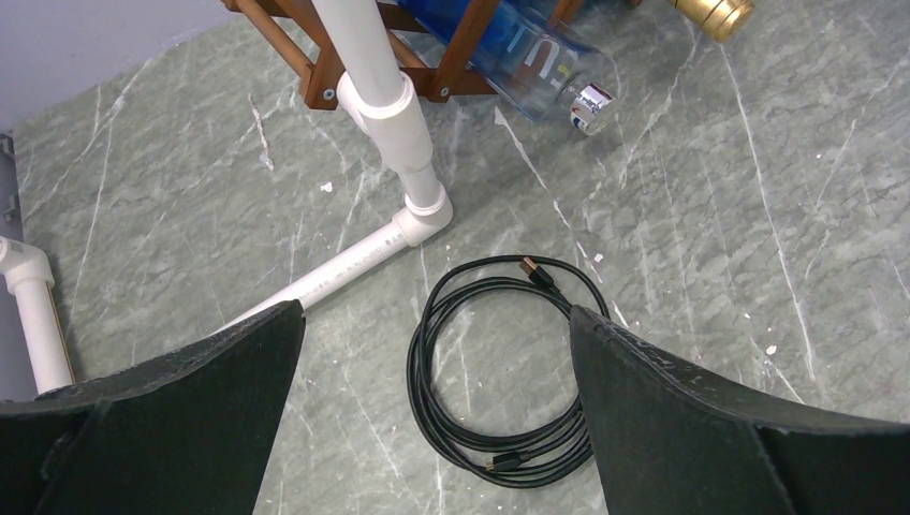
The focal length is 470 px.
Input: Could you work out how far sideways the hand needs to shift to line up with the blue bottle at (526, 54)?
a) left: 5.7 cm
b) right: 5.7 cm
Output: b
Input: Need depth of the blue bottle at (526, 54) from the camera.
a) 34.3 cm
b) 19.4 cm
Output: a
